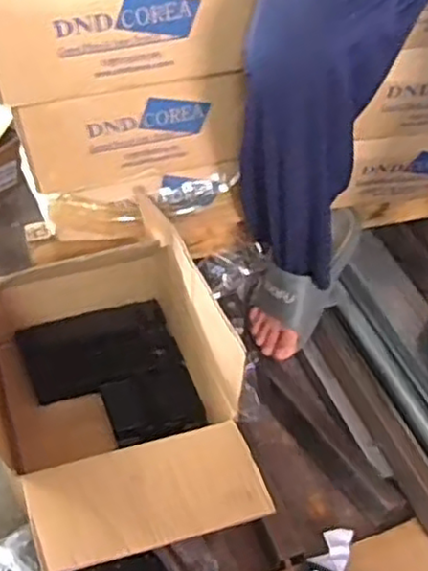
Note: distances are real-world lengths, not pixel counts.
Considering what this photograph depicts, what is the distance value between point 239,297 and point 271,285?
2.56 inches

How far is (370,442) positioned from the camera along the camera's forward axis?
3.184ft

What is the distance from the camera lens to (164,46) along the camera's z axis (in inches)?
30.73

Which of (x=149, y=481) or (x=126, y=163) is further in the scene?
(x=126, y=163)

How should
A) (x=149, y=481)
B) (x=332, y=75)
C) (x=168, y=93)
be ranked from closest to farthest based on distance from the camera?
1. (x=332, y=75)
2. (x=149, y=481)
3. (x=168, y=93)

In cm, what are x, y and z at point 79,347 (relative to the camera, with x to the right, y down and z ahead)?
(-20.1, 9.3, 101.5)

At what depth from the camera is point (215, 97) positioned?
858 millimetres

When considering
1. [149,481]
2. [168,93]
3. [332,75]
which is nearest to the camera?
[332,75]

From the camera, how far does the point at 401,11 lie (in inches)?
29.20

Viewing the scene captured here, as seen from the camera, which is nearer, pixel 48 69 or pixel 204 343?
pixel 48 69

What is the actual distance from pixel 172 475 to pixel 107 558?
0.119m

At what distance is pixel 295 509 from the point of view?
908 mm

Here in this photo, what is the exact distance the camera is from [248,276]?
1065 millimetres

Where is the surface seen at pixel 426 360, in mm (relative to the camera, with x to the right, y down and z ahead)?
(299, 108, 987)

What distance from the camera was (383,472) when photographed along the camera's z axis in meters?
0.946

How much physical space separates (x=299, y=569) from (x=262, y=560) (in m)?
0.047

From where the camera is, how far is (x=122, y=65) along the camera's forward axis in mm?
794

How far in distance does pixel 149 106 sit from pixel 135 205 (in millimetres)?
142

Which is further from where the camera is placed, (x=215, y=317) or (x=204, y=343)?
(x=204, y=343)

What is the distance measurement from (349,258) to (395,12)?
1.395ft

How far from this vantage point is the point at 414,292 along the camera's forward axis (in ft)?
3.577

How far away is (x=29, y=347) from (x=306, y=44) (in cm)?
58.5

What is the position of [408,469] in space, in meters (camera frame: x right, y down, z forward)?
(0.262, 0.250, 0.927)
